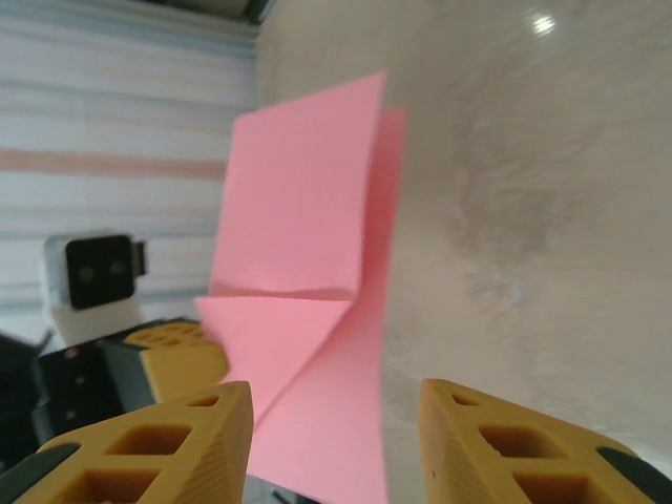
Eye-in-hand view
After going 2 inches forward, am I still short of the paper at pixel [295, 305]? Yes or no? Yes.
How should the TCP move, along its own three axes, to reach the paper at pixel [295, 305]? Left 0.7 inches, down 1.1 inches, forward 3.1 inches.
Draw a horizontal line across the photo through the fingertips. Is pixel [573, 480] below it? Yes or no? Yes.
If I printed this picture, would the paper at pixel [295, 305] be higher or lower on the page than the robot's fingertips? Higher.
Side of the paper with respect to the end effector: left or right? left
